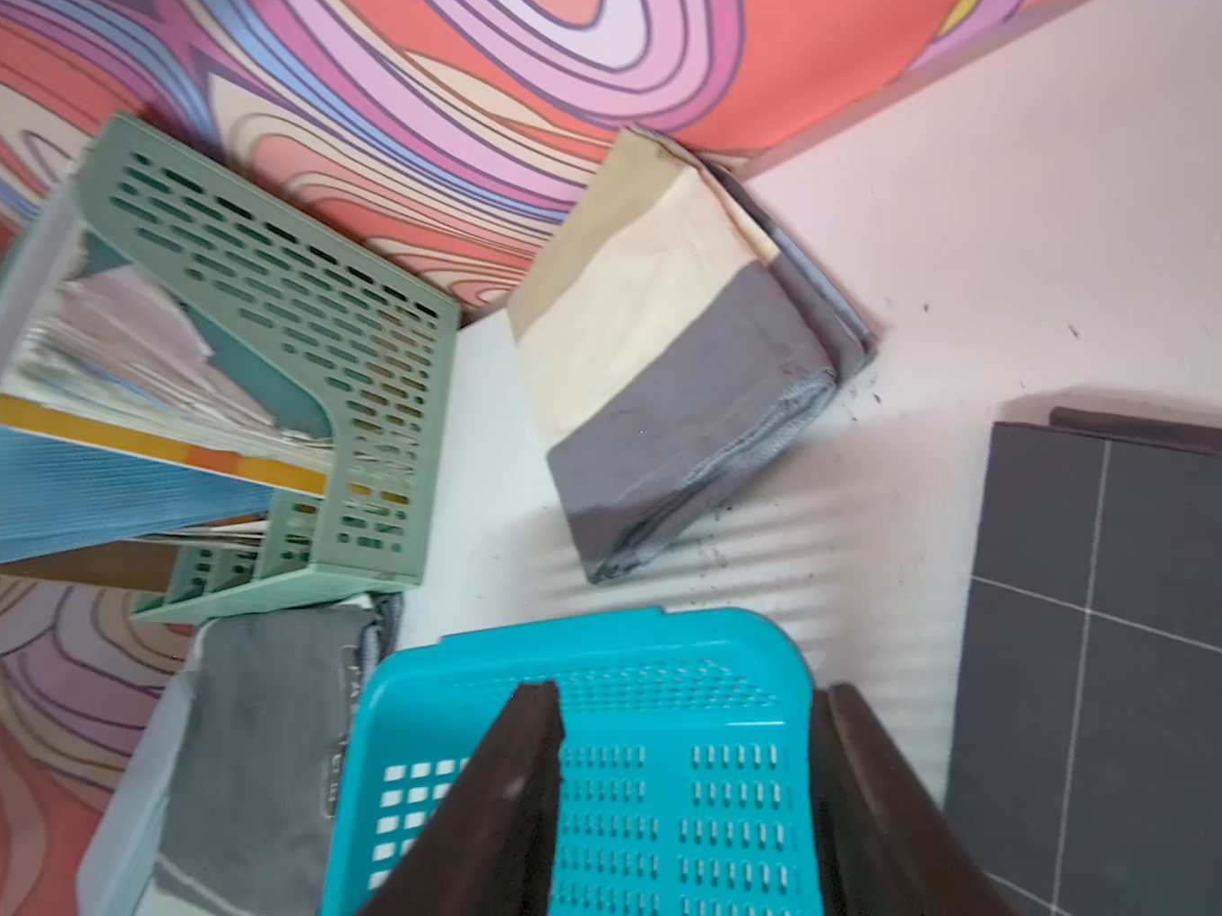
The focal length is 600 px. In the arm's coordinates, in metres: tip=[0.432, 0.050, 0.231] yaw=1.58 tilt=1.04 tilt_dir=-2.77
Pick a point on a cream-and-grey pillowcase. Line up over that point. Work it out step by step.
Cream-and-grey pillowcase: at (677, 362)
Going straight down, the gripper lands at: (962, 714)
Offset right in the image ≈ -0.141 m
Offset up in the image ≈ 0.190 m
Image right, in the arm's axes = (cos(yaw), sin(yaw)) = (cos(1.58), sin(1.58)) = (-0.009, 1.000)
Image up, in the arm's axes = (-sin(yaw), cos(yaw)) = (-1.000, -0.009)
Move = offset right × image right + offset up × image up = -0.141 × (-0.009, 1.000) + 0.190 × (-1.000, -0.009) = (-0.189, -0.143) m
Target = tip + move = (0.432, 0.050) + (-0.189, -0.143) = (0.243, -0.093) m
Length of the move = √((-0.189)² + (-0.143)²) = 0.237 m
Already lined up (within 0.02 m)? 0.237 ≥ 0.02, so no
